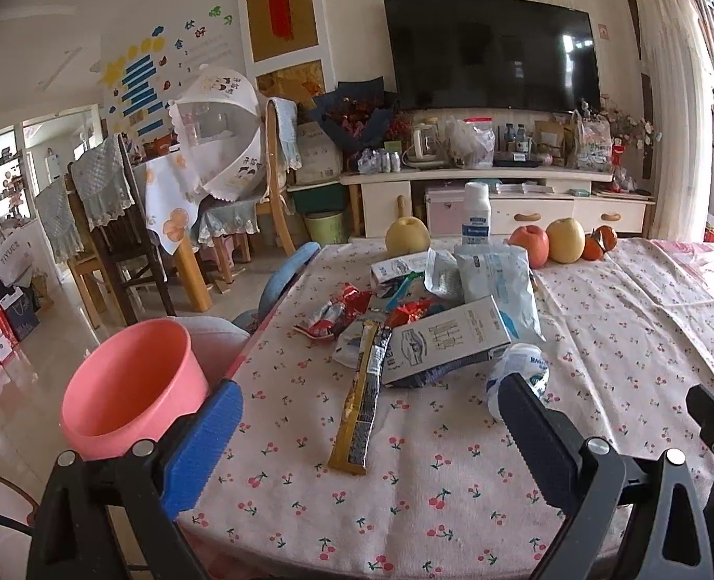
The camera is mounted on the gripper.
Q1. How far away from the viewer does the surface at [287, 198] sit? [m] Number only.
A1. 1.65

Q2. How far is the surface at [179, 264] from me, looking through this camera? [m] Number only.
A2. 1.33

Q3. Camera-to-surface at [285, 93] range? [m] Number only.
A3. 1.57

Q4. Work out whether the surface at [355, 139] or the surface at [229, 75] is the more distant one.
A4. surface at [355, 139]

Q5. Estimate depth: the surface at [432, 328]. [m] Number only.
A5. 0.31

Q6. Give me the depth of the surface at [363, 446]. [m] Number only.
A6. 0.24

